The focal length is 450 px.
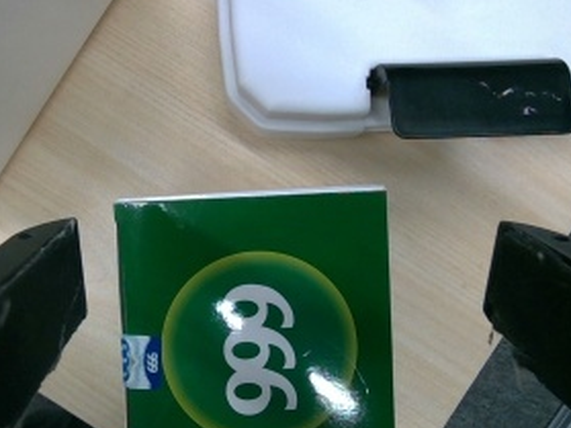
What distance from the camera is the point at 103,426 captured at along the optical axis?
0.196 metres

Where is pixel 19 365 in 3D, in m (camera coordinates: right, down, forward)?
(-0.041, 0.024, 0.066)

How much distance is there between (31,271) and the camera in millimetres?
68

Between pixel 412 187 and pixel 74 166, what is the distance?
152mm

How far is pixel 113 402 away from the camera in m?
0.196

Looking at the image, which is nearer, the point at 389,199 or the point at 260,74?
the point at 260,74

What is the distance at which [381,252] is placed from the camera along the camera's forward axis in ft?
0.405

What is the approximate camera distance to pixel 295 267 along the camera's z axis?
120 millimetres

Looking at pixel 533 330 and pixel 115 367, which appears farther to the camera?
pixel 115 367

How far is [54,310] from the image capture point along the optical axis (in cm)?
7.7

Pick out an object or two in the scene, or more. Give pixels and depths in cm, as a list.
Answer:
- box [256, 308]: 12.0 cm

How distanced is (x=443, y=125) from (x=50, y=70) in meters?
0.154

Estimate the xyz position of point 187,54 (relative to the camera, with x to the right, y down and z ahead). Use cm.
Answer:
(-4.4, -7.1, 19.4)

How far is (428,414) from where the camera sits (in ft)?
0.686

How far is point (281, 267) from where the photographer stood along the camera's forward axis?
12.0 cm

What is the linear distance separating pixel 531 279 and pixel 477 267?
134mm

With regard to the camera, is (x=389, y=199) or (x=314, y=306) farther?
(x=389, y=199)

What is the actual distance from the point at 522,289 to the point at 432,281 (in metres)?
0.125
